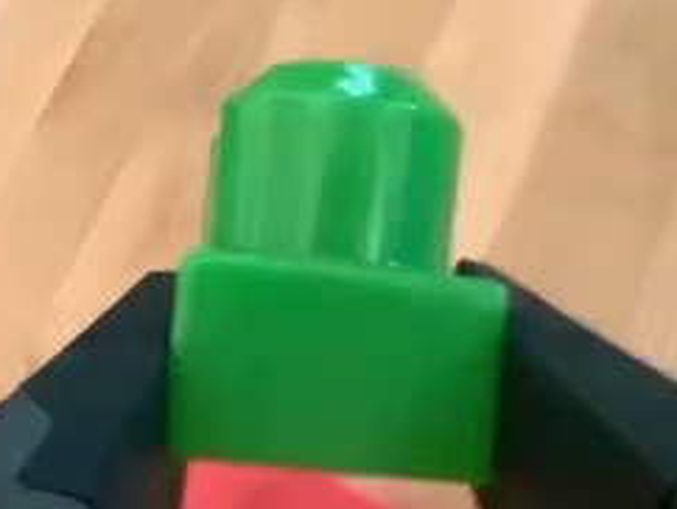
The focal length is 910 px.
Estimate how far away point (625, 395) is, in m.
0.070
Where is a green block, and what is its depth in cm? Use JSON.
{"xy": [334, 337], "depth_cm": 8.4}
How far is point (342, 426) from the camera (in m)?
0.084
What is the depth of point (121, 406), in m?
0.068
